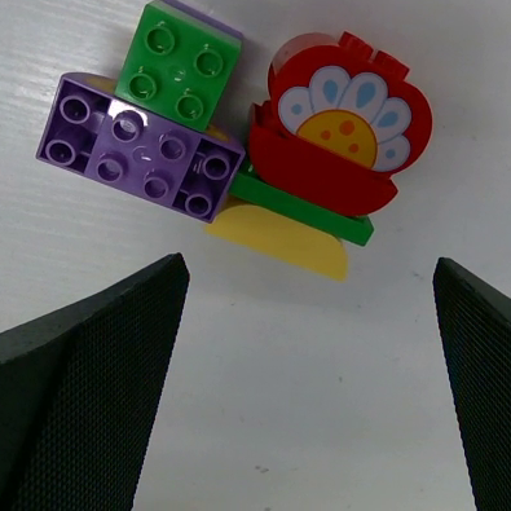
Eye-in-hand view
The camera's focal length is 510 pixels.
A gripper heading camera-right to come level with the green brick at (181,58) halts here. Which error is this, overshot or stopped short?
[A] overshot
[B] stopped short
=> A
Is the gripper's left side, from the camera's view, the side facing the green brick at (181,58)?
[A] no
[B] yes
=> B
